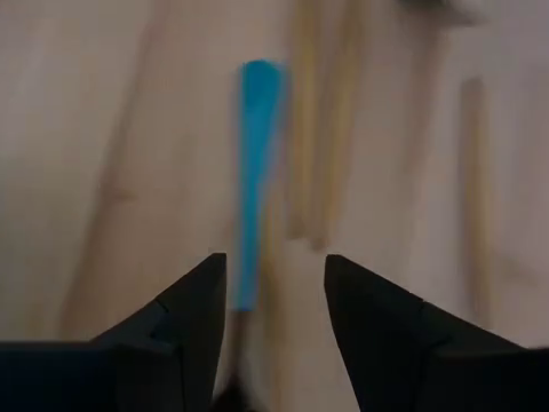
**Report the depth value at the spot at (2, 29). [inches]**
Roughly 6.0 in.

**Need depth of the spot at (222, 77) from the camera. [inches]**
Roughly 6.6 in.

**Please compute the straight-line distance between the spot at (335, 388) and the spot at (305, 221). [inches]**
Roughly 2.9 in.

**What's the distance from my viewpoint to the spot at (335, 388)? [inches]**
Roughly 6.3 in.

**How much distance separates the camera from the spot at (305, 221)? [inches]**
Roughly 6.5 in.

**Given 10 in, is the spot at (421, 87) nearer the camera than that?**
Yes.

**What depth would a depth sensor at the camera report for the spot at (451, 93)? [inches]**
Roughly 7.4 in.

